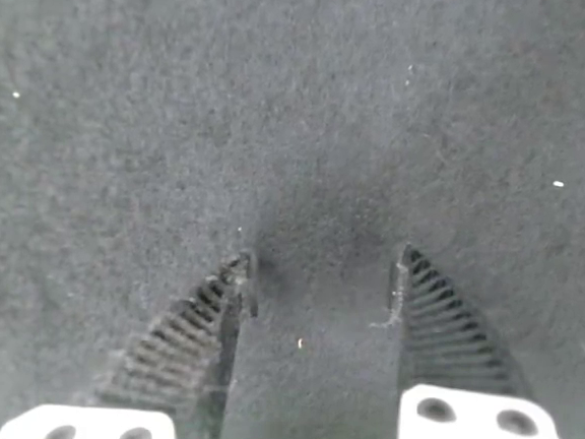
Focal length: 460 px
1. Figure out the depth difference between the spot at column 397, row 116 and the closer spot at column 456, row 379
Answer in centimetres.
2.8 cm
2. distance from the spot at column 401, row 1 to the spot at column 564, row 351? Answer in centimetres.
11.3 cm
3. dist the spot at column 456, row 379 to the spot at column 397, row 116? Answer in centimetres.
6.3 cm
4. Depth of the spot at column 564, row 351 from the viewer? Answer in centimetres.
14.2 cm
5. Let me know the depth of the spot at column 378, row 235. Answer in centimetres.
12.6 cm
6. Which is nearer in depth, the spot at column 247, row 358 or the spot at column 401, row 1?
the spot at column 401, row 1
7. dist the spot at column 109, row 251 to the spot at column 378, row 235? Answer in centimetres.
7.2 cm
